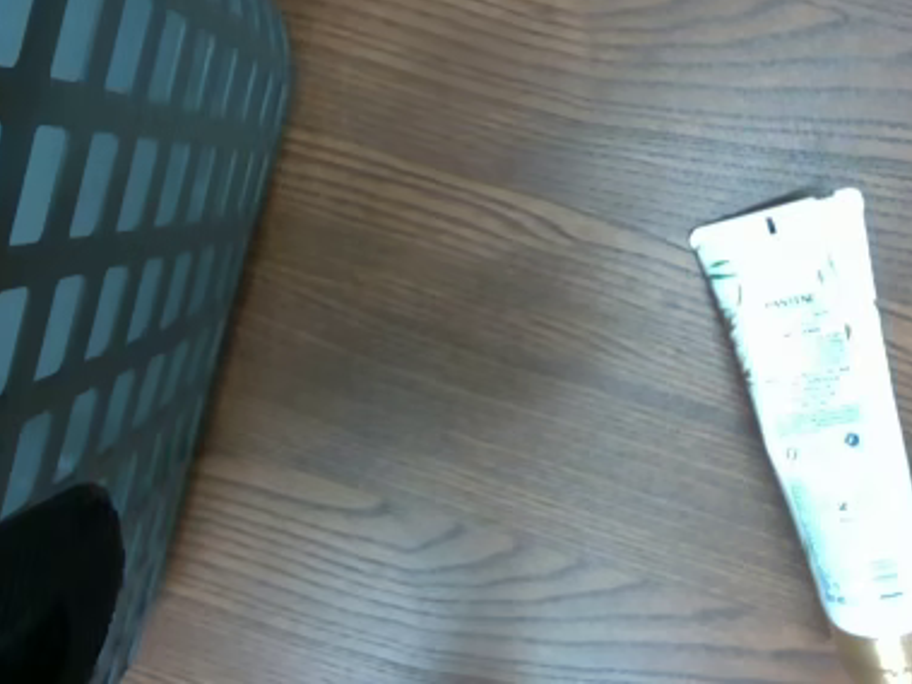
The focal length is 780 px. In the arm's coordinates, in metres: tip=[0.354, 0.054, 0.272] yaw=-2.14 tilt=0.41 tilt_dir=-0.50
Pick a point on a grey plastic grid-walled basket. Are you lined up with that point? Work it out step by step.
Grey plastic grid-walled basket: at (44, 191)
Going straight down, the gripper lands at: (531, 299)
Error right in the image ≈ -0.103 m
Error up in the image ≈ 0.043 m
Image right, in the arm's axes = (cos(yaw), sin(yaw)) = (cos(-2.14), sin(-2.14)) = (-0.539, -0.842)
Image up, in the arm's axes = (-sin(yaw), cos(yaw)) = (0.842, -0.539)
Move = error right · image right + error up · image up = -0.103 · (-0.539, -0.842) + 0.043 · (0.842, -0.539) = (0.092, 0.064) m
Target = tip + move = (0.354, 0.054) + (0.092, 0.064) = (0.446, 0.118) m
Length of the move = √(0.092² + 0.064²) = 0.112 m
Lined up (within 0.02 m)? 0.112 ≥ 0.02, so no
